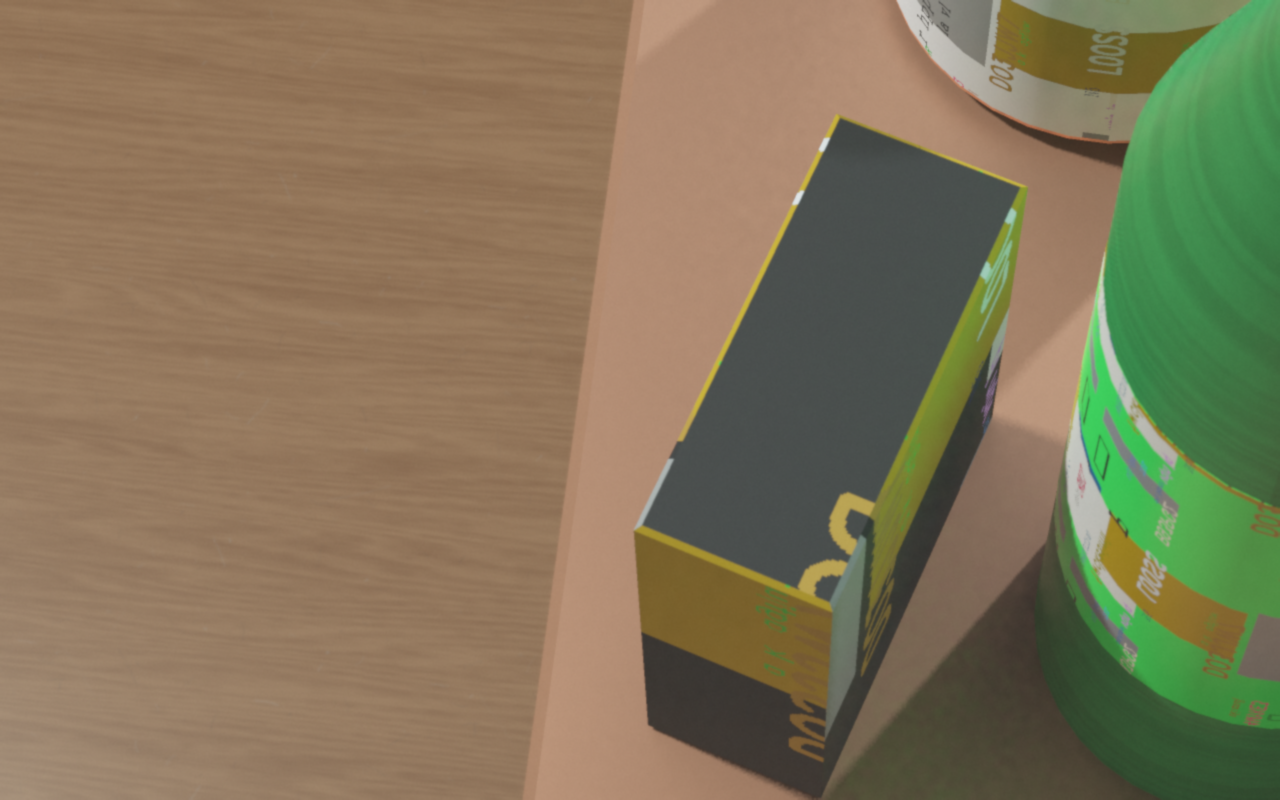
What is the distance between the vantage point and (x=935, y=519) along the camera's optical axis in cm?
54.1

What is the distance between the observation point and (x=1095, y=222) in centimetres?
57.7

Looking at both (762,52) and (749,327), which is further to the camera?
(762,52)

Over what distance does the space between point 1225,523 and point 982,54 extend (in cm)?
14.4

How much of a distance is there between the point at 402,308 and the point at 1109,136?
82.0 centimetres

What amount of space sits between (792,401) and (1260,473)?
0.07 meters

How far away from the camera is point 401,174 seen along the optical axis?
1402mm

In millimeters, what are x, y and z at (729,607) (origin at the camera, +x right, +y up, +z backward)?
(12, -27, -483)

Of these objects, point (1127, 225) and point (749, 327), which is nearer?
point (1127, 225)

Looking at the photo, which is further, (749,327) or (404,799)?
(404,799)

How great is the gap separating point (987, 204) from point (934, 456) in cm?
3.9

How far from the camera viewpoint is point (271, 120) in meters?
1.41

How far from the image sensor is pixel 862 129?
0.49 metres

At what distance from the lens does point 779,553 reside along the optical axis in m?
0.47

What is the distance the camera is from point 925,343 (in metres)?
0.48

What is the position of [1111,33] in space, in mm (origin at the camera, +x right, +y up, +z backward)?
(71, 55, -547)

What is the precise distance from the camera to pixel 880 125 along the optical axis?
585 mm
